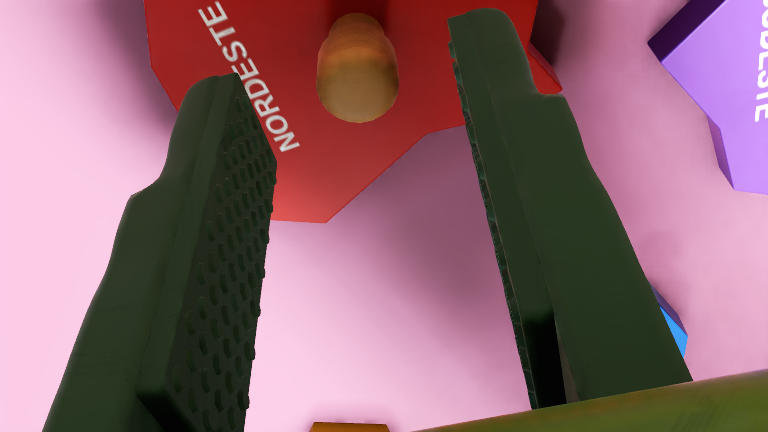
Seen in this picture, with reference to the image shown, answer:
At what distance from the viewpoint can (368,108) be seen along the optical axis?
0.136 metres

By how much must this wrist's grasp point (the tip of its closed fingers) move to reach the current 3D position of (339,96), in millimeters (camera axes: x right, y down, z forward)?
(-3, 8, -9)

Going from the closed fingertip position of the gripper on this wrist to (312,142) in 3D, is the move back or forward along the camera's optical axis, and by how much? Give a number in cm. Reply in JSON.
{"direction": "forward", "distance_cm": 2.4}

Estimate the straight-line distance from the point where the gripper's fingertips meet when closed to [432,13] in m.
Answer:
0.020

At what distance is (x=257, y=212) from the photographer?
0.120m

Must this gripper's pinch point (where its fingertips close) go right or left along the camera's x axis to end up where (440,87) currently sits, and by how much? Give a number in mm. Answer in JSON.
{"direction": "right", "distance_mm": 18}

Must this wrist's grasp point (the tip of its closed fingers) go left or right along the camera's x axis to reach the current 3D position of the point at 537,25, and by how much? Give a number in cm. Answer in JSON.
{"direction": "right", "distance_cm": 4.1}

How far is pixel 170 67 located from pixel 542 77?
8.2 cm

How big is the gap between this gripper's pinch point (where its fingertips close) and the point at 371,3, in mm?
14

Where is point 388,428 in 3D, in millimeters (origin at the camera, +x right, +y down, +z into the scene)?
(2, 79, 262)

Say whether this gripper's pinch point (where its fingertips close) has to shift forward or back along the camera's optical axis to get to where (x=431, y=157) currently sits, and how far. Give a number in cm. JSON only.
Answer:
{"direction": "forward", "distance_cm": 4.0}

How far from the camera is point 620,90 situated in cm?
17.3

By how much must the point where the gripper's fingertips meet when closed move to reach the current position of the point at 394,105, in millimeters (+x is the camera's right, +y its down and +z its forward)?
(8, 5, 18)

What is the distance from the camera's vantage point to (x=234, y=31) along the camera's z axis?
0.147m

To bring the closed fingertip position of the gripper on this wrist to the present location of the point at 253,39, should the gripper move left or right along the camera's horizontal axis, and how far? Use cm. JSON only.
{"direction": "left", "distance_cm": 2.2}

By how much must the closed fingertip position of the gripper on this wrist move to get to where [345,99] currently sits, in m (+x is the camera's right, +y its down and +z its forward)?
(-0.002, 0.008, -0.009)

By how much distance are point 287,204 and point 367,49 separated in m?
0.060

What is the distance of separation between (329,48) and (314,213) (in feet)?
0.186

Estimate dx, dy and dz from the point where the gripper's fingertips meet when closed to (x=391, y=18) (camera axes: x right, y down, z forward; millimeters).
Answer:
(7, -11, 5)

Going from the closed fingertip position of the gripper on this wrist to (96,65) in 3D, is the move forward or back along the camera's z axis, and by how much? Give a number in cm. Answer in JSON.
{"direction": "forward", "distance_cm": 2.0}
